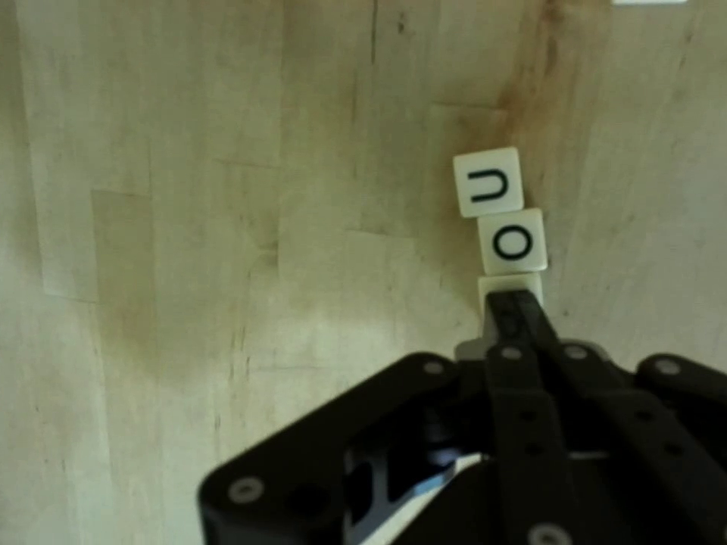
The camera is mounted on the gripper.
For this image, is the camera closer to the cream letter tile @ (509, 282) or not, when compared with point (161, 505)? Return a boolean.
True
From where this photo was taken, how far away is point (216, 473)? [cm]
9.1 cm
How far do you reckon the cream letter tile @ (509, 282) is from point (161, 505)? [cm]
16.9 cm
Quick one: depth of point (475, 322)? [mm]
177 mm
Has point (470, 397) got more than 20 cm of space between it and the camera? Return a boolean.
False
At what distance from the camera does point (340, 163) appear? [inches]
6.9 in
